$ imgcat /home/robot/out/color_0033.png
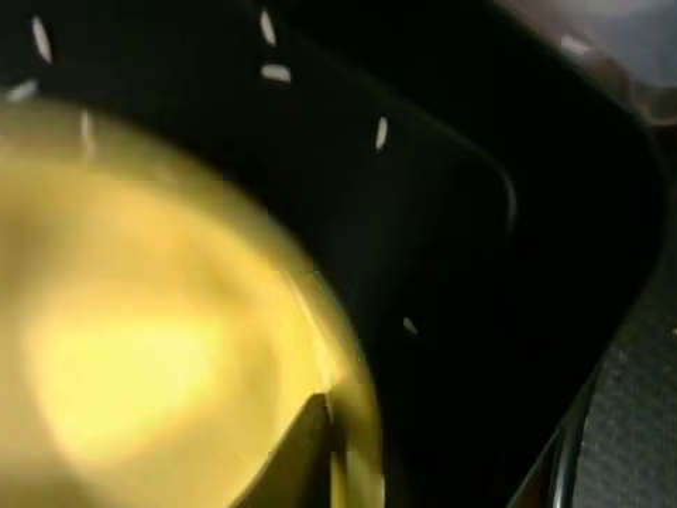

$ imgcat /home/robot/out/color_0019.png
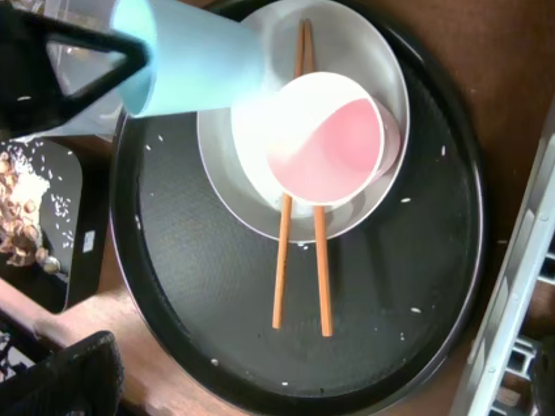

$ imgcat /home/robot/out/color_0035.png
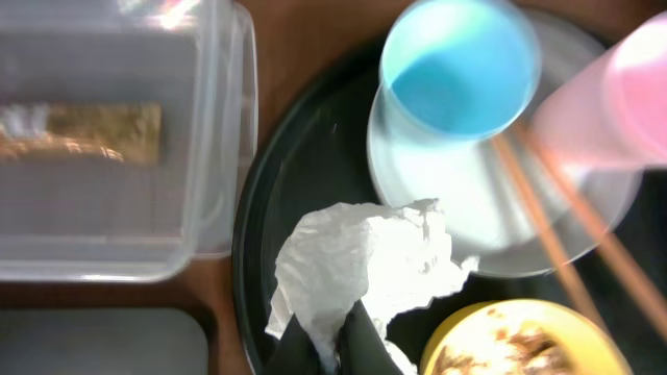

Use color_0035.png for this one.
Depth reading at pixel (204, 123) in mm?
~256 mm.

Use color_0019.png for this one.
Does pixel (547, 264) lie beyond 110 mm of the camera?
Yep.

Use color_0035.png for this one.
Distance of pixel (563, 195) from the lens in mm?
~242 mm.

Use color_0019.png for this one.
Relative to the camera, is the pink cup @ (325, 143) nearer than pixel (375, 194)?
Yep.

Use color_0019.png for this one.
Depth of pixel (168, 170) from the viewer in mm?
~431 mm.

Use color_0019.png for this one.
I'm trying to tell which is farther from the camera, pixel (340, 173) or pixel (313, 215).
Pixel (313, 215).

